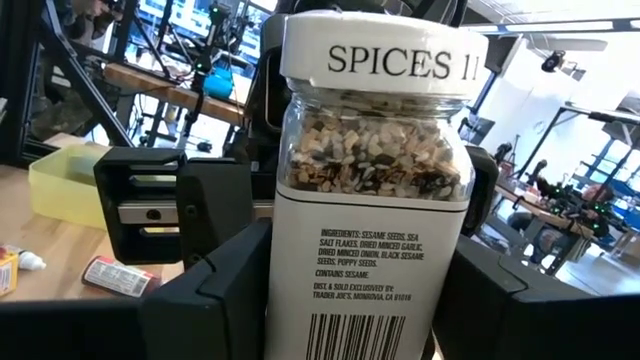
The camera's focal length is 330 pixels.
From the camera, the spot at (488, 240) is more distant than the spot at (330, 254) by 3193 millimeters.
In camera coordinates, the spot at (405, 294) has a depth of 77 millimeters.
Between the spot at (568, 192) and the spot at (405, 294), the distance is 3730 millimeters.
